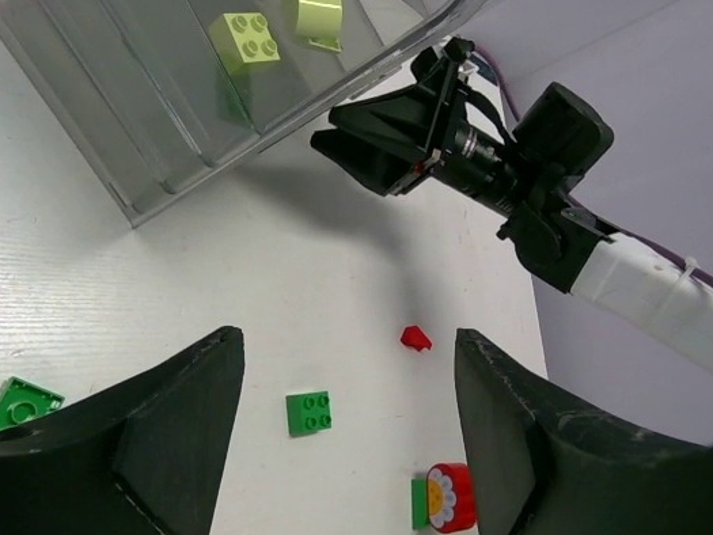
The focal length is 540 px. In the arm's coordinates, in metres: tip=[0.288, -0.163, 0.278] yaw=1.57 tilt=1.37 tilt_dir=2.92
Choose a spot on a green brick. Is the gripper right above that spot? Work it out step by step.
Green brick: pixel (308, 410)
Spot straight below the gripper: (34, 417)
Error right in the picture ≈ 0.196 m
Error up in the picture ≈ 0.025 m
Picture right, in the arm's axes = (cos(yaw), sin(yaw)) = (cos(1.57), sin(1.57)) = (0.001, 1.000)
Picture up, in the arm's axes = (-sin(yaw), cos(yaw)) = (-1.000, 0.001)
Move = error right × picture right + error up × picture up = 0.196 × (0.001, 1.000) + 0.025 × (-1.000, 0.001) = (-0.025, 0.196) m
Target = tip + move = (0.288, -0.163) + (-0.025, 0.196) = (0.263, 0.033) m
Length of the move = √((-0.025)² + 0.196²) = 0.198 m
Lined up (within 0.02 m)? 0.198 ≥ 0.02, so no
